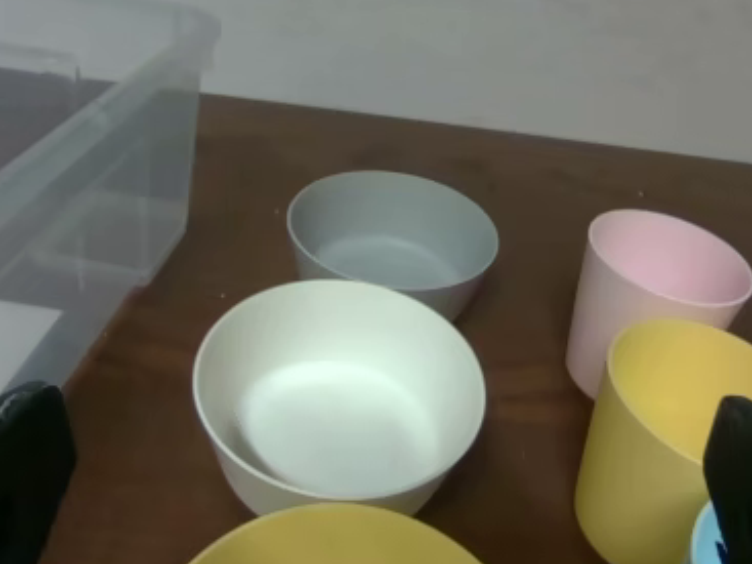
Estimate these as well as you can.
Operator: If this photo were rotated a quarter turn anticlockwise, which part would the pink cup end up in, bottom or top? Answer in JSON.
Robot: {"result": "top"}
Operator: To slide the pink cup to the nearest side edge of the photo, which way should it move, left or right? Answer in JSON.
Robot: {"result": "right"}
